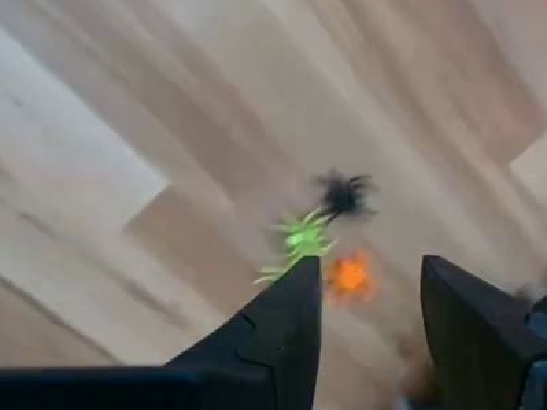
The surface at (111, 192) and the surface at (277, 318): which one is nearer to the camera?
The surface at (277, 318).
Need depth of the surface at (351, 213) from the camera. In millimetres, please.
About 228 millimetres.
Estimate how far from the lens the surface at (306, 99) is. In millimetres, please.
About 211 millimetres.
Compute the depth of the surface at (353, 159) in camera coordinates. In millimetres, please.
About 220 millimetres.
What's the range from the camera to the surface at (283, 21), in millimetres?
About 201 millimetres.
I'd like the distance from the camera to the surface at (23, 169). In millimetres, please.
About 216 millimetres.
Could you work out the distance between the surface at (353, 159) and the surface at (283, 21), in millimetres?
About 73 millimetres.
